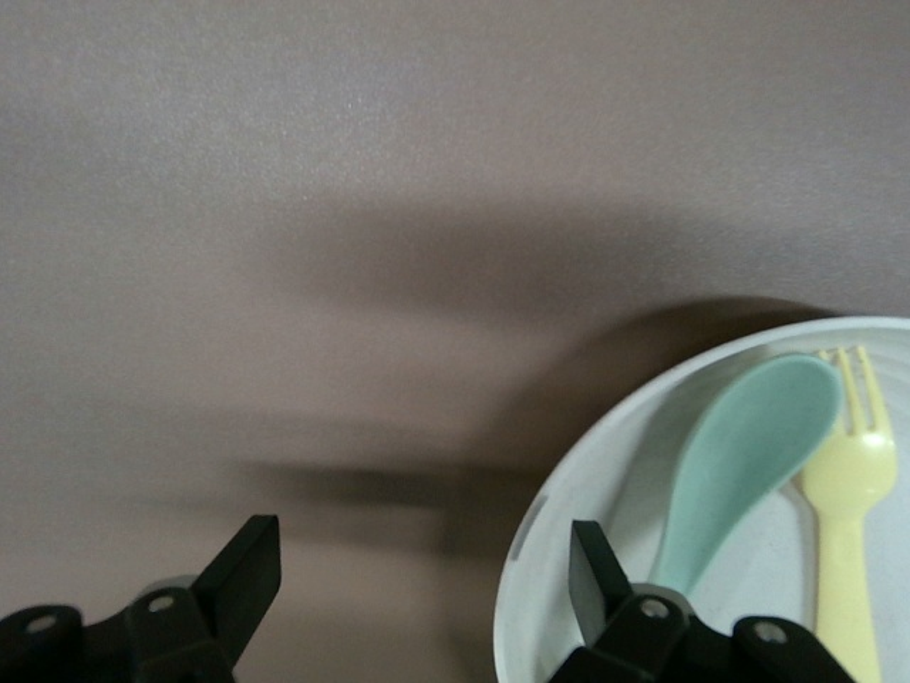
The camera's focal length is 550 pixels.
Work out how far the spoon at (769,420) is from the camera's viewpoint. I need it in inches. No need to be exact.
7 in
Does the fork appear on the left or right relative to the tool tip?
Right
the move, not forward, that aims the claw at the spoon? I need it in inches. No need to be exact.
Right 4 in / up 2 in
Determine the axial distance between the fingertips and the plate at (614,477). I need it in inches. No need to be exact.
1 in
If you want to line up with the plate, is it a left or a right move?
Right
